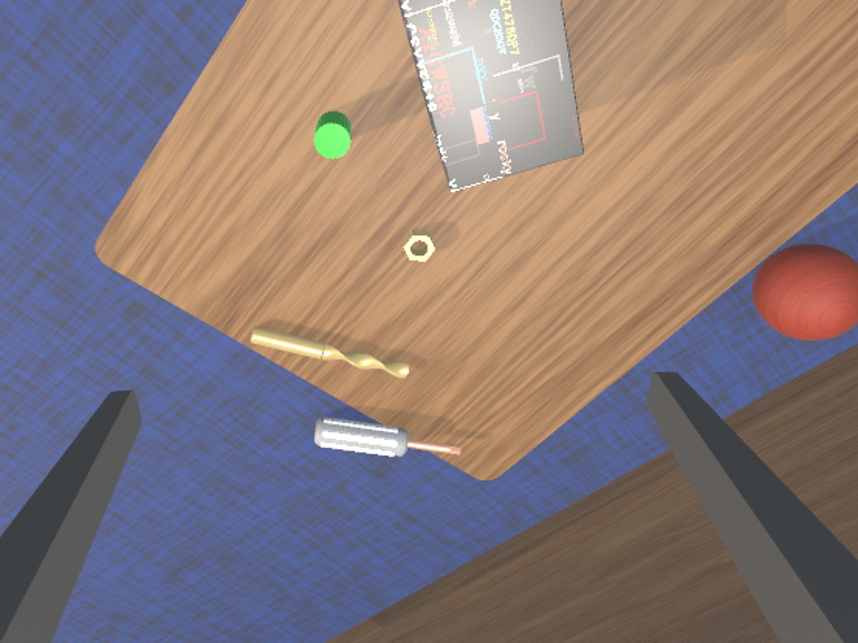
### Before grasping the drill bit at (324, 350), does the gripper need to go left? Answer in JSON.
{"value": true}

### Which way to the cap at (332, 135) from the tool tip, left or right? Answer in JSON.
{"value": "left"}

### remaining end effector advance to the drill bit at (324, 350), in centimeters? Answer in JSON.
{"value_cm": 29.4}

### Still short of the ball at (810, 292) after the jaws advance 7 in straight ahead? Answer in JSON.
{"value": true}

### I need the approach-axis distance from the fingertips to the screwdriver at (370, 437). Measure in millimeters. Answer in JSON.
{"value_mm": 282}

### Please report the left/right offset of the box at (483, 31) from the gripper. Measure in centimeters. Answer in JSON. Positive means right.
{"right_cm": 5.6}

